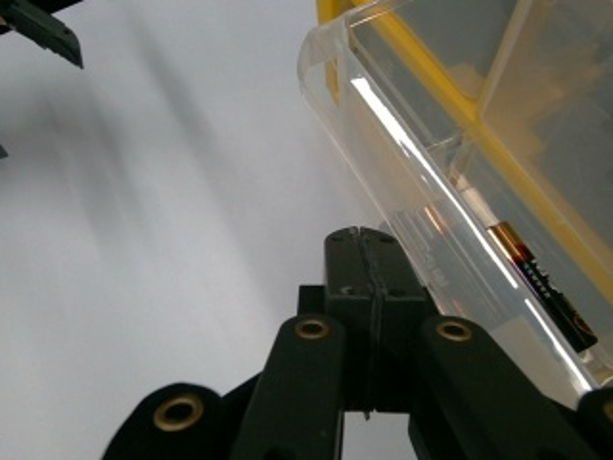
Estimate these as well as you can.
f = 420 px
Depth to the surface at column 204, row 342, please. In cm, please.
Around 27.9 cm.

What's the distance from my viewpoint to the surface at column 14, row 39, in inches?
16.5 in from the camera.

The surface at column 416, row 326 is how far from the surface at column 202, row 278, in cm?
Best guess: 23.8 cm.

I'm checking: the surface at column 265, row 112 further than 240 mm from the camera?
Yes.

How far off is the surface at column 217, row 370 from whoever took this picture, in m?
Roughly 0.270 m from the viewpoint.

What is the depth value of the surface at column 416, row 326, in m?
0.079 m, roughly.

